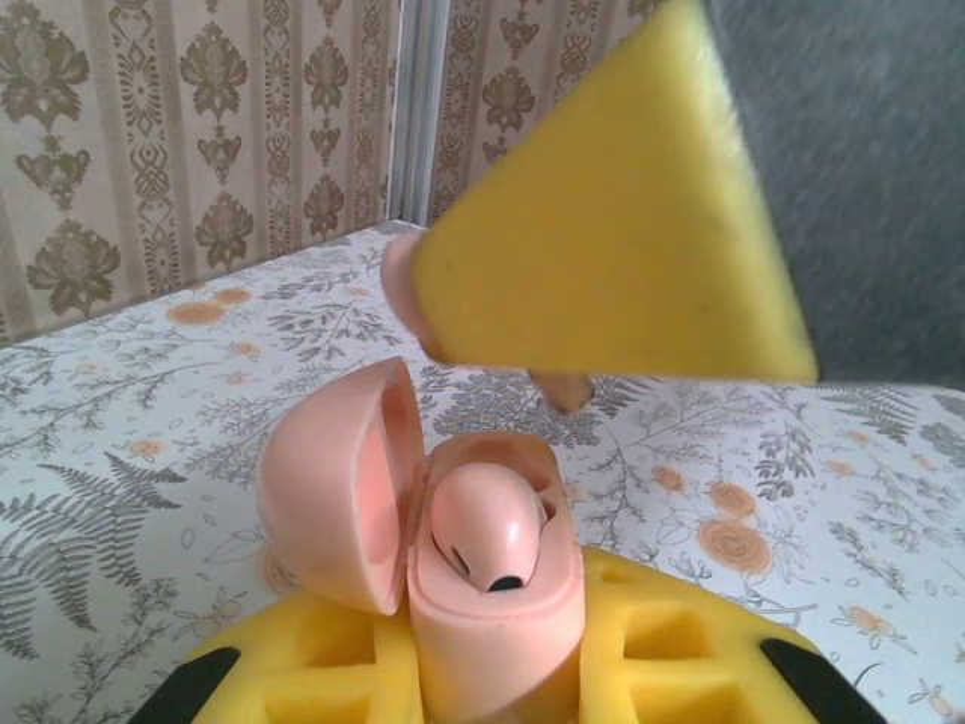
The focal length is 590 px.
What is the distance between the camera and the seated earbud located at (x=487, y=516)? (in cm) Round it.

6 cm

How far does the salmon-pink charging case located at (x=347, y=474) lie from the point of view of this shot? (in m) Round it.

0.06 m

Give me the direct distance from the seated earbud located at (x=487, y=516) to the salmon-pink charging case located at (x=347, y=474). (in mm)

16 mm

